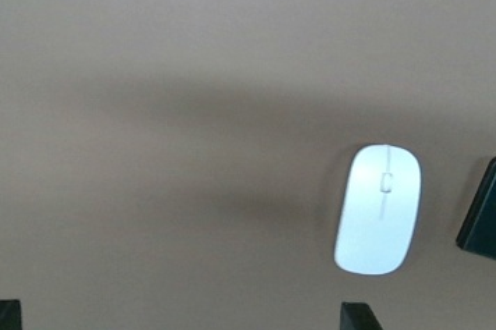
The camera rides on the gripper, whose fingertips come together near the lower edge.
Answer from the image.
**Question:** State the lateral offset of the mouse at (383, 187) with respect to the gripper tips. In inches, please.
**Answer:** The sideways correction needed to align the end effector with the mouse at (383, 187) is 5.6 inches to the right.

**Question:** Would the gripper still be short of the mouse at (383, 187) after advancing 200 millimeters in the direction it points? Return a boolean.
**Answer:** True

